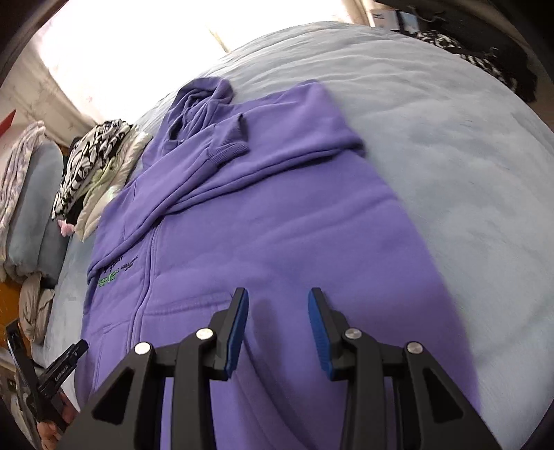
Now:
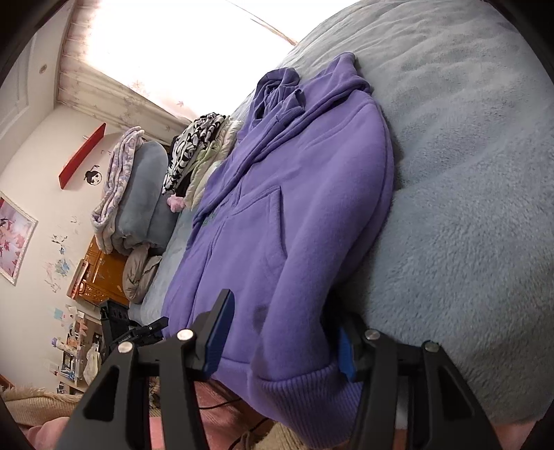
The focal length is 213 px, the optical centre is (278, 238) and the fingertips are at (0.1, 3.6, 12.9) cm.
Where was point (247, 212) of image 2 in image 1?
[178, 321]
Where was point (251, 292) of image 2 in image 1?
out of view
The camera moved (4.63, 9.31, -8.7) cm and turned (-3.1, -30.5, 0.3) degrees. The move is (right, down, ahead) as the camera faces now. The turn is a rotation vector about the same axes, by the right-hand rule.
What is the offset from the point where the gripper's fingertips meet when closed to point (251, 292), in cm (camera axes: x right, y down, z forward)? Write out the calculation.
Same point in image 1: out of view, so can't triangulate
Estimated depth ~ 14.3 cm
Right of the camera = (x - centre x) * depth / focal length = (251 - 278) * 14.3 / 213 = -1.8 cm
Down from the camera = (y - centre y) * depth / focal length = (292 - 238) * 14.3 / 213 = 3.6 cm
From the fingertips = (right, down, depth) - fingertips = (-1.8, 3.6, 14.3) - (0.1, 3.6, 12.9) = (-1.9, 0.0, 1.4) cm
Between the fingers? maybe
